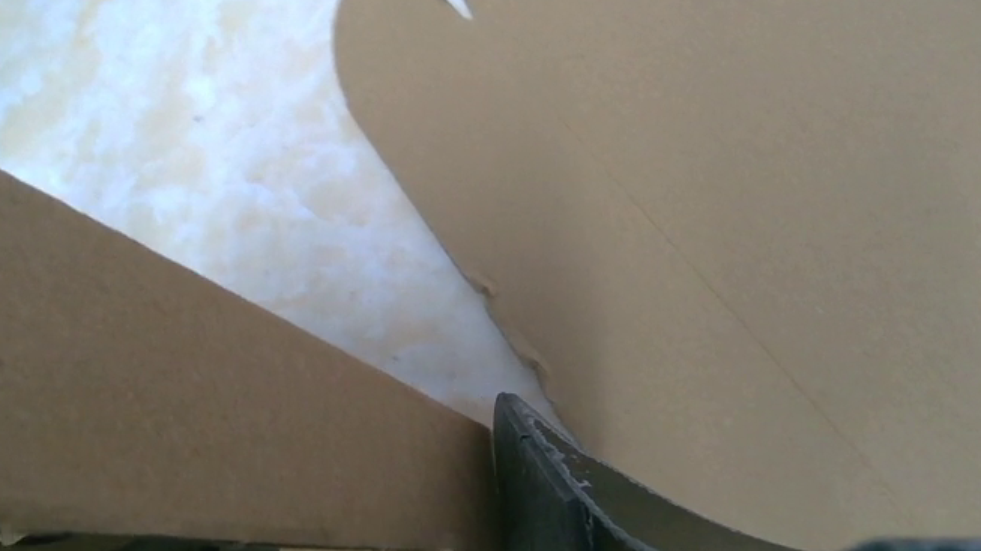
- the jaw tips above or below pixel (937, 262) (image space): below
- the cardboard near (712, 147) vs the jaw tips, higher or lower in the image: higher
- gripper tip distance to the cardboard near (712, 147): 5.5 inches
